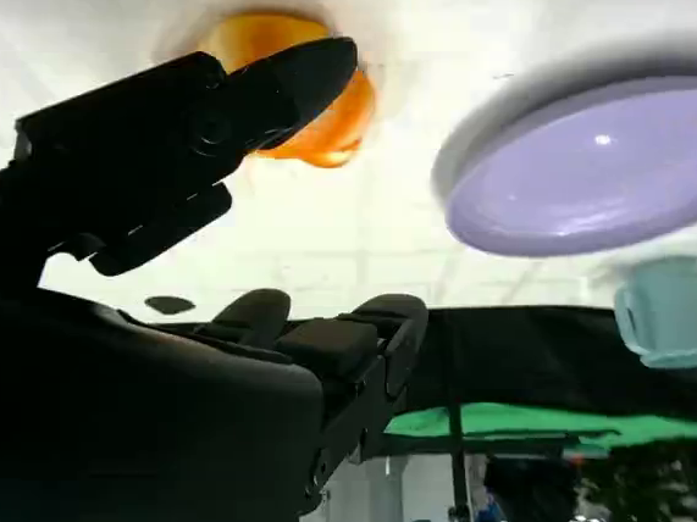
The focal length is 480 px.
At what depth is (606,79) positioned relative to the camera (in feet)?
0.83

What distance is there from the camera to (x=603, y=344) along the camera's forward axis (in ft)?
3.05

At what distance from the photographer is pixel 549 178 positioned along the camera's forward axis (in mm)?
336

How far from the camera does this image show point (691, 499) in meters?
3.52

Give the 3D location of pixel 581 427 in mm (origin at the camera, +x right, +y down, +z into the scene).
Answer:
(485, 348, 998)

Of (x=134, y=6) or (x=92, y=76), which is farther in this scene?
(x=92, y=76)

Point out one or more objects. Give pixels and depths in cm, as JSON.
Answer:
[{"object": "plate", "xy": [591, 170], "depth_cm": 32.6}, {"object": "teal mug", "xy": [669, 307], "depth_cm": 45.9}]

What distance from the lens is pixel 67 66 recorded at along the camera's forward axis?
22.8 cm

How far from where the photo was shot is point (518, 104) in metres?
0.27

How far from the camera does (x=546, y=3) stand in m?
0.21

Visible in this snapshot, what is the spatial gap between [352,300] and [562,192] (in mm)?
280

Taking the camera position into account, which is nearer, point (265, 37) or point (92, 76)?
point (265, 37)

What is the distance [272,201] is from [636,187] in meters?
0.26

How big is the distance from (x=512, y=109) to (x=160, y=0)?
7.37 inches

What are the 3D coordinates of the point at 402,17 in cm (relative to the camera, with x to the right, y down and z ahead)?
(2.4, -10.8, 21.4)

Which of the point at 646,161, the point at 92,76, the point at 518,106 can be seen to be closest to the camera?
the point at 92,76

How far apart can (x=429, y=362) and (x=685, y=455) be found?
380.3 cm

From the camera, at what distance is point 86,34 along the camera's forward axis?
0.696 ft
